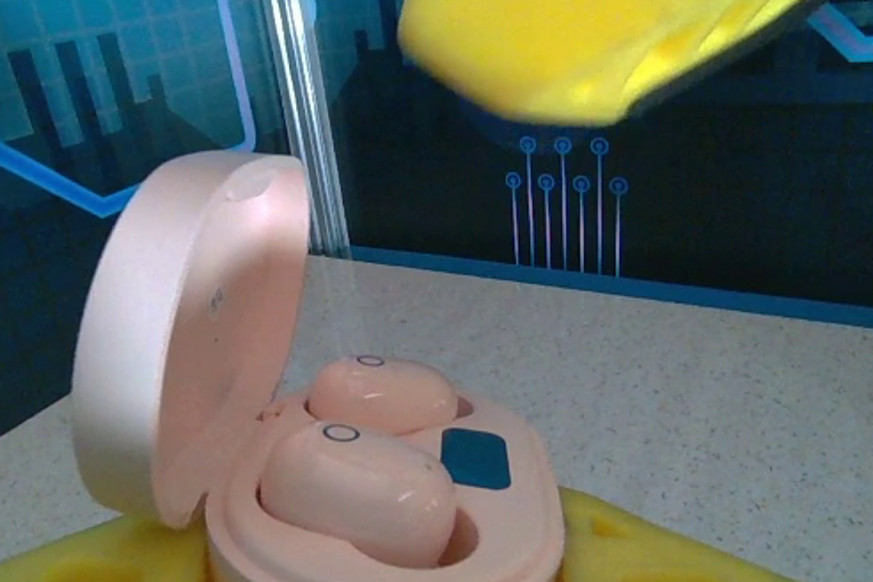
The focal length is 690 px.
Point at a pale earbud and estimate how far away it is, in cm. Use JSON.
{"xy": [352, 485], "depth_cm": 6.7}
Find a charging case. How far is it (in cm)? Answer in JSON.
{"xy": [187, 330], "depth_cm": 7.5}
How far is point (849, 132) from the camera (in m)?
0.542
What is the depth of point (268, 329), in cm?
10.0
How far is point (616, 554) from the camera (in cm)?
6.8
